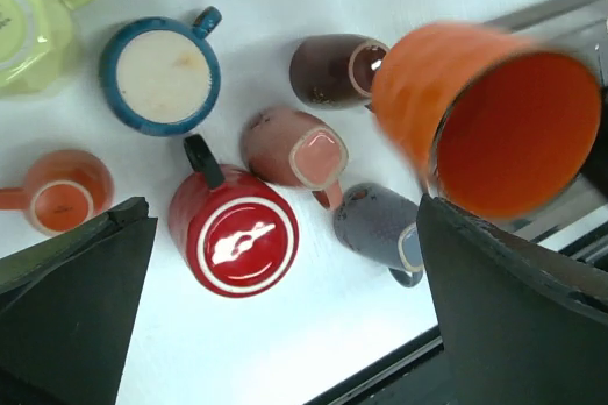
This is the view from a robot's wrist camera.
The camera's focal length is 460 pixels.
Prompt: If a curtain were drawn across the photo starting from the left edge, would the orange mug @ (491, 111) be hidden before the centre is?
Response: no

Prompt: Would a small move of the gripper to the camera's right take it farther from the orange mug?
Response: no

